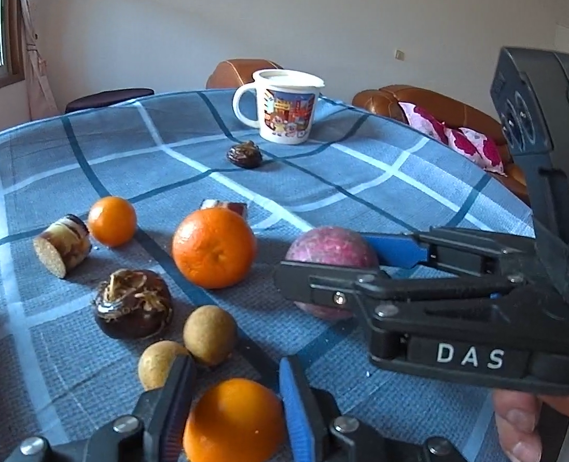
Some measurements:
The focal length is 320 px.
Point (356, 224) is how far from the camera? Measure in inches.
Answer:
Estimated at 11 inches.
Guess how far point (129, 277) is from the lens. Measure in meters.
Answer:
The depth is 0.14 meters.
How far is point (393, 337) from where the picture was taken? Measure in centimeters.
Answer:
I'd say 9 centimeters.
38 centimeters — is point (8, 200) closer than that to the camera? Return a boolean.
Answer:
true
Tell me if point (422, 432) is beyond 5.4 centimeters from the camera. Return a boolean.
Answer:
true
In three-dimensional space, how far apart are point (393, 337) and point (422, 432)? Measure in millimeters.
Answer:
approx 82 millimeters
